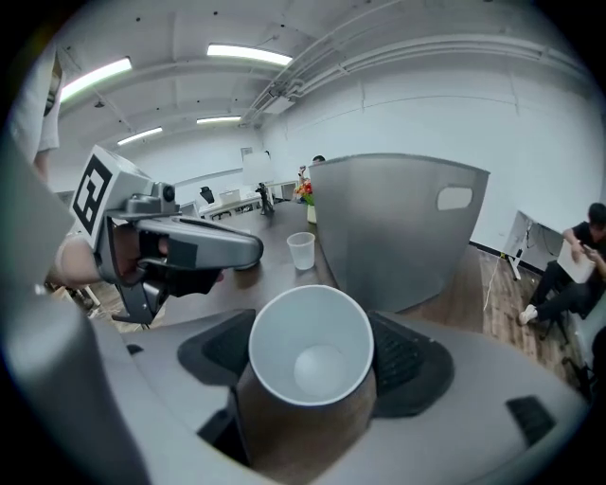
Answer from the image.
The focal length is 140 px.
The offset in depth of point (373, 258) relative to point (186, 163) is -3.22 m.
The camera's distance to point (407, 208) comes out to 0.11 m.
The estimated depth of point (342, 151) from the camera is 2.65 m.
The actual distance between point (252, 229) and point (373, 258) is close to 0.61 m.
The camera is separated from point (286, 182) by 3.95 m.
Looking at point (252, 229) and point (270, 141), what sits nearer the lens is point (252, 229).
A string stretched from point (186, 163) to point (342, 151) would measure 4.76 m.
